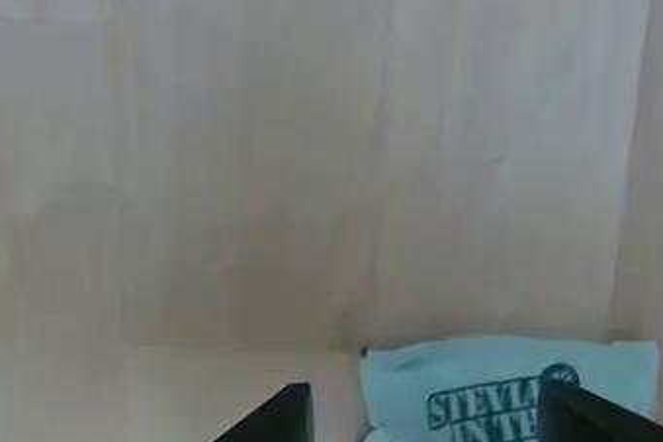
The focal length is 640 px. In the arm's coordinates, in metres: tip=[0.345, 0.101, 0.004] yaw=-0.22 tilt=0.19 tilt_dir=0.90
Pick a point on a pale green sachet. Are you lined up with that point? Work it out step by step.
Pale green sachet: pixel (511, 417)
Where the gripper would land: (416, 390)
Offset right in the picture ≈ 0.018 m
Offset up in the picture ≈ -0.005 m
Picture right, in the arm's axes = (cos(yaw), sin(yaw)) = (cos(-0.22), sin(-0.22)) = (0.976, -0.218)
Picture up, in the arm's axes = (-sin(yaw), cos(yaw)) = (0.218, 0.976)
Move = offset right · picture right + offset up · picture up = 0.018 · (0.976, -0.218) + (-0.005) · (0.218, 0.976) = (0.016, -0.009) m
New position = tip + move = (0.345, 0.101) + (0.016, -0.009) = (0.361, 0.092) m
Length of the move = √(0.016² + (-0.009)²) = 0.018 m
Lined up (within 0.02 m)? 0.018 < 0.02, so yes
